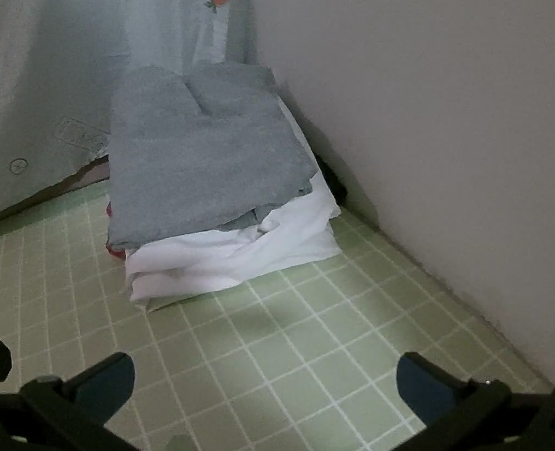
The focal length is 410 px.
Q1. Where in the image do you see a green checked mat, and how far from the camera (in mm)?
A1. [288, 340], 336mm

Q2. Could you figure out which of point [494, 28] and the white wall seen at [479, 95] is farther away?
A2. The more distant is the white wall seen at [479, 95].

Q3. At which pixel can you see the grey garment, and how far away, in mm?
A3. [200, 155], 422mm

